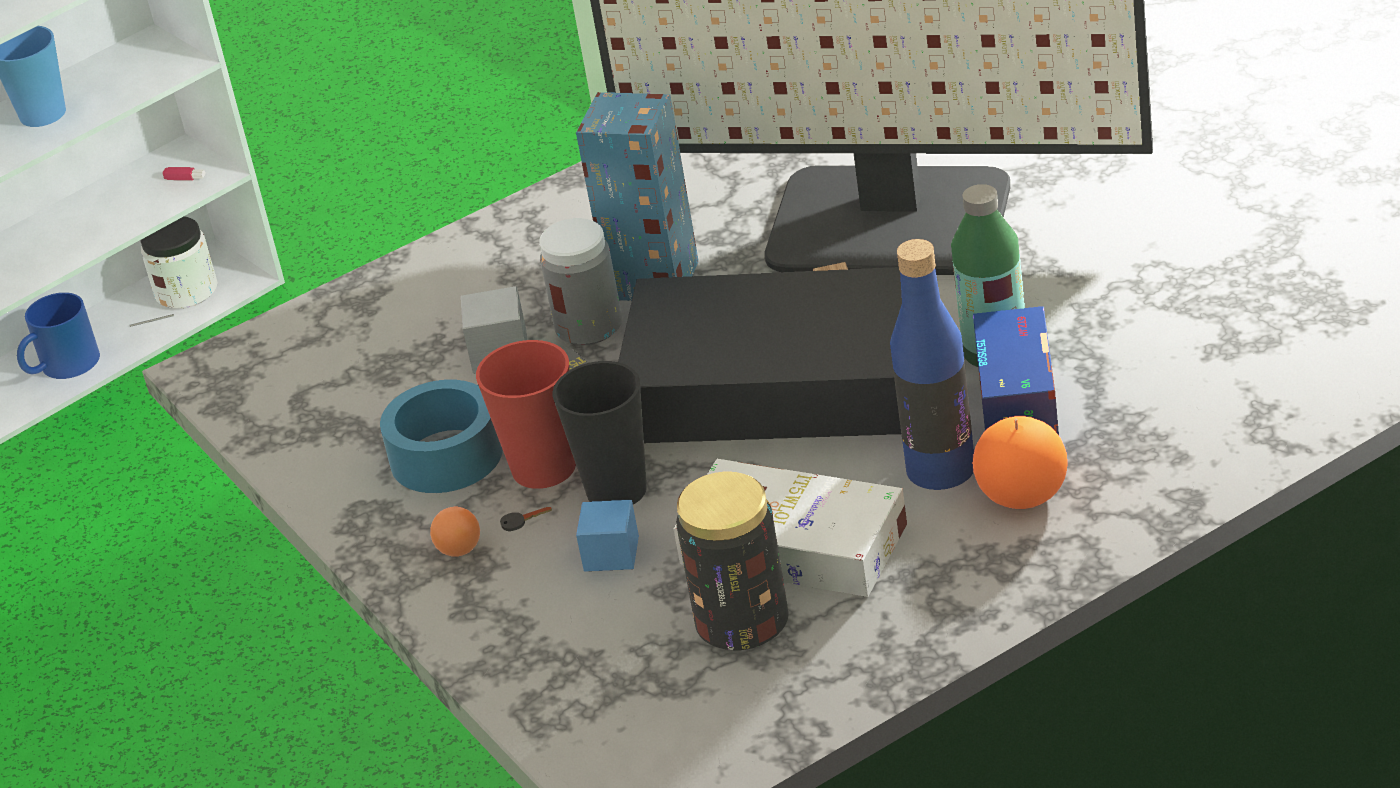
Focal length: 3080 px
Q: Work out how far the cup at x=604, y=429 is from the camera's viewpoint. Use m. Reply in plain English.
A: It's roughly 2.61 m from the lens.
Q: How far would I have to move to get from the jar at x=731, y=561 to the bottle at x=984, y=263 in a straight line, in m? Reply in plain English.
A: That's roughly 0.41 m.
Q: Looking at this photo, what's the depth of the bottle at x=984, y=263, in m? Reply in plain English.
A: I'd say 2.69 m.
